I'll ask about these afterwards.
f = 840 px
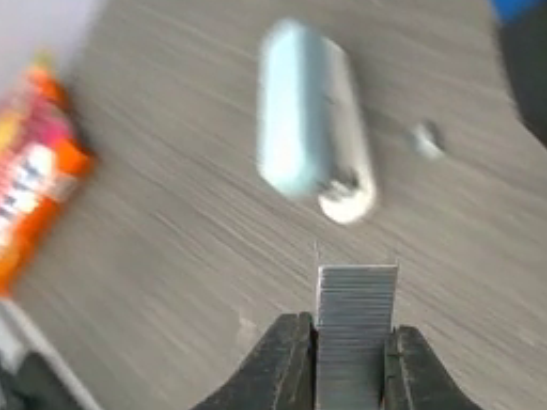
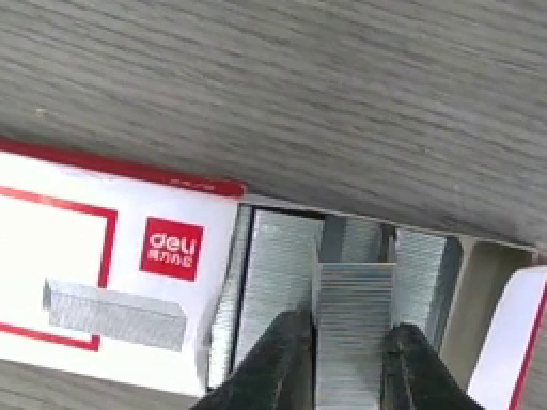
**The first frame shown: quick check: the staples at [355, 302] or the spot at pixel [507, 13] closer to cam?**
The staples at [355, 302].

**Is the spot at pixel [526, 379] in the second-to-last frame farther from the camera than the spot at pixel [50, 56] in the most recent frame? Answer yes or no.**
Yes.

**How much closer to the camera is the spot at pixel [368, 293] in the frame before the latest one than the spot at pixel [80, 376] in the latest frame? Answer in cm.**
3.6 cm.

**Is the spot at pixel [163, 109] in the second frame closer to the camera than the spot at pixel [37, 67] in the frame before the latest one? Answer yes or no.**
Yes.

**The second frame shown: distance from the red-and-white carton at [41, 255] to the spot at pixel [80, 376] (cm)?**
3.1 cm.

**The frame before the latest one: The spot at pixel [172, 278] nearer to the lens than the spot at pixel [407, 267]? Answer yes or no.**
No.

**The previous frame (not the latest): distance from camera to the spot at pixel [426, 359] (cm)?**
11.8 cm.

